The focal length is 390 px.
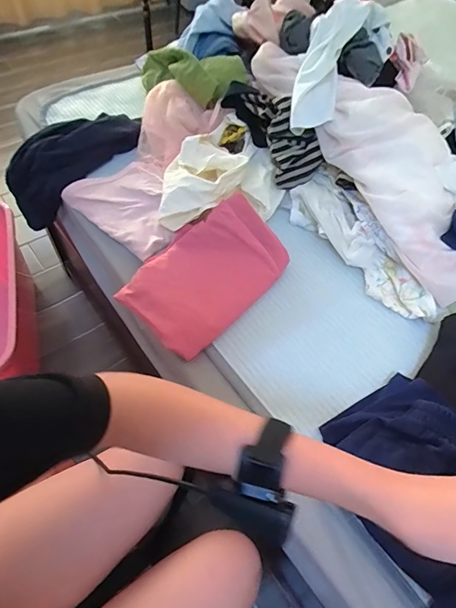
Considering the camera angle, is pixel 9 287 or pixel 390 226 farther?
pixel 9 287

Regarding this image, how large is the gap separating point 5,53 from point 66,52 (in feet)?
1.014

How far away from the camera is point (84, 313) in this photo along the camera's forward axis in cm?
122.6

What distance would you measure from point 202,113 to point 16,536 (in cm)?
77.0

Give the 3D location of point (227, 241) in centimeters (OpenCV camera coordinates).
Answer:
(-0.1, -10.0, 62.2)

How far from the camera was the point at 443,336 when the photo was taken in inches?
21.98

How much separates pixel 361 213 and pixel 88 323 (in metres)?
0.881

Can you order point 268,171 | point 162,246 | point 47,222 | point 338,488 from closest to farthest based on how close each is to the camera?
point 338,488, point 162,246, point 268,171, point 47,222

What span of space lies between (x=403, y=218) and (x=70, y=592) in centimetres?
68.0

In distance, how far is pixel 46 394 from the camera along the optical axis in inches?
11.55

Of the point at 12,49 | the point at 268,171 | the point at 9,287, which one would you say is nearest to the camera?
the point at 268,171

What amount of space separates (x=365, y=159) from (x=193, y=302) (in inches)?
14.70

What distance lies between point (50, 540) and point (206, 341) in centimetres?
31.1

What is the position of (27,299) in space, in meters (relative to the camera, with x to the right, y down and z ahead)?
(-0.630, -0.015, 1.221)

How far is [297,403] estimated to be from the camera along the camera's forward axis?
54.4 centimetres

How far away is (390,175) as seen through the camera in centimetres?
60.4

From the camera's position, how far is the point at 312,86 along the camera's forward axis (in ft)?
2.274

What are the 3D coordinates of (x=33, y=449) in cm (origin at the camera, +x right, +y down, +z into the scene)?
(-14.5, 10.9, 28.8)

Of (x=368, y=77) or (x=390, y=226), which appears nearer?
(x=390, y=226)

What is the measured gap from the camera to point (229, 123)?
77.6cm

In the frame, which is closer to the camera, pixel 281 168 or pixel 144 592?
pixel 144 592

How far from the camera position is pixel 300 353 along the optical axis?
588mm

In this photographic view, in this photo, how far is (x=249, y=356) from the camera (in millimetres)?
584
